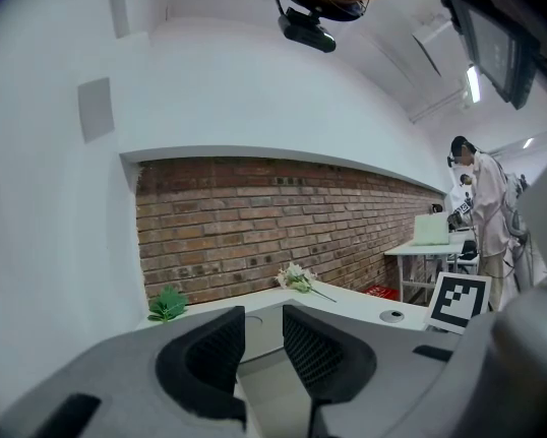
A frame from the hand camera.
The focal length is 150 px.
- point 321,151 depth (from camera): 814 mm
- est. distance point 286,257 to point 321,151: 612 mm
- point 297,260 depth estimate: 799 mm
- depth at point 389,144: 1271 mm
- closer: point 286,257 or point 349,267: Point 286,257
